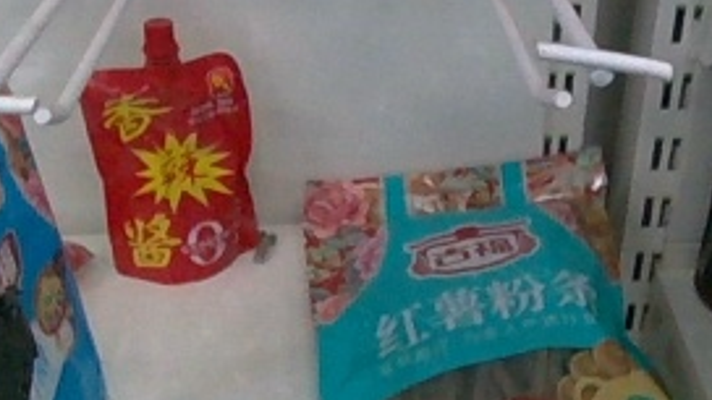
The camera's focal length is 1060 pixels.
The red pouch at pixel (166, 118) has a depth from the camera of 0.618m.
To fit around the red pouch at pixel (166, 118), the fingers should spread 0.091m.
